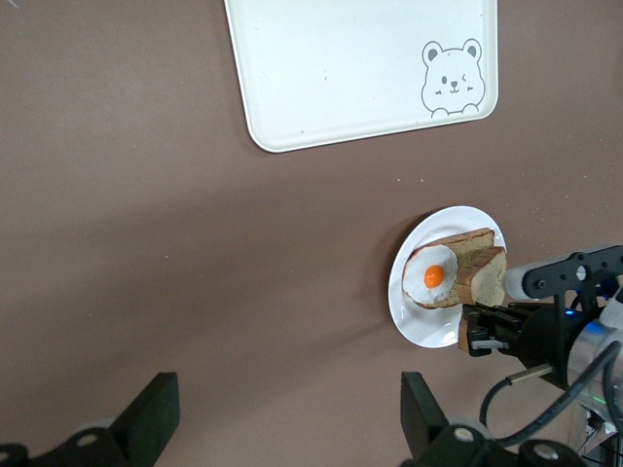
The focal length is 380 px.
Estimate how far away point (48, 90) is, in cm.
35.7
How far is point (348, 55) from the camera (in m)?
0.464
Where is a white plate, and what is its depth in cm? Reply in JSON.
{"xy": [429, 328], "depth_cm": 58.7}
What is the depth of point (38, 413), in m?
0.413
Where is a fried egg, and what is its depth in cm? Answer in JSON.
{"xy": [429, 276], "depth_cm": 55.4}
